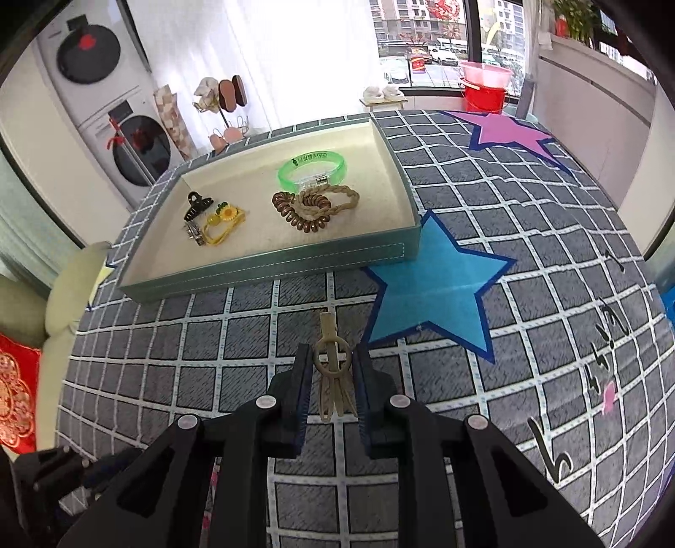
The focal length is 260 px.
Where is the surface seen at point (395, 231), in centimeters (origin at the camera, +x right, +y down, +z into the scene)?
(4.1, -3.6, 15.9)

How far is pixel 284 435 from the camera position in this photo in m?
0.066

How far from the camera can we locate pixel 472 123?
0.963 ft

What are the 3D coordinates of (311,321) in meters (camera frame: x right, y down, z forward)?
(-0.013, 0.023, 0.177)

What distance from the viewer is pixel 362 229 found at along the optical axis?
21.0 centimetres

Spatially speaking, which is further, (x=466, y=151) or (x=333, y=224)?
(x=466, y=151)

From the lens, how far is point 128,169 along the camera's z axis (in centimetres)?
101.2

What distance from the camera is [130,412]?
0.160m

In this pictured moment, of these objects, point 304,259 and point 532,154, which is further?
point 532,154

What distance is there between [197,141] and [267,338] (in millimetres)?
2100

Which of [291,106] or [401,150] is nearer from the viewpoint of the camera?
[401,150]

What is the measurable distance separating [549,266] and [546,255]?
12 millimetres

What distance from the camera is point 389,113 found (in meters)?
0.344

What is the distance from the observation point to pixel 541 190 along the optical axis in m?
0.198

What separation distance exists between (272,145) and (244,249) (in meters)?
0.167

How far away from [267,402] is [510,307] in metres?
0.164

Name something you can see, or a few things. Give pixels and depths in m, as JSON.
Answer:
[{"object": "beige hair clip", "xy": [331, 362], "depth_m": 0.120}, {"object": "tray", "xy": [270, 270], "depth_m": 0.191}]

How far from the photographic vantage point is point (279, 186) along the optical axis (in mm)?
271
